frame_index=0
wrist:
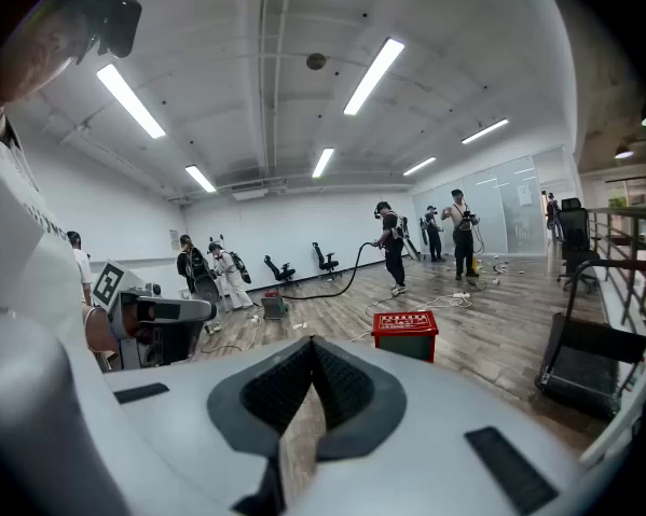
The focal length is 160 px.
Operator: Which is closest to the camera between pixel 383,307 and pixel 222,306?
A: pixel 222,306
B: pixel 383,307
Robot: B: pixel 383,307
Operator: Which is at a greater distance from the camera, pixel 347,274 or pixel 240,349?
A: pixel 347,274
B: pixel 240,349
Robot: A: pixel 347,274
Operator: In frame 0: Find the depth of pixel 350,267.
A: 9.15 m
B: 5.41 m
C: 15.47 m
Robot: B: 5.41 m
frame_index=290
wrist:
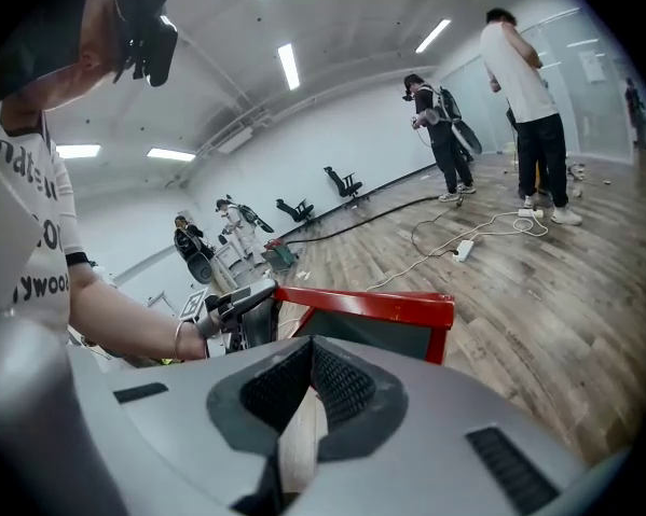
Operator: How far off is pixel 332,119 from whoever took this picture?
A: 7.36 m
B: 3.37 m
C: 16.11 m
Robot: B: 3.37 m
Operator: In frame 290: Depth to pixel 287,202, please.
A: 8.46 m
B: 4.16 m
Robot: B: 4.16 m
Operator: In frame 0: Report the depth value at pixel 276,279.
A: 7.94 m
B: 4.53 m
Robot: B: 4.53 m
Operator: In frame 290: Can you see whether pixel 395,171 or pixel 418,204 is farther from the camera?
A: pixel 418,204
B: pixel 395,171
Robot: B: pixel 395,171
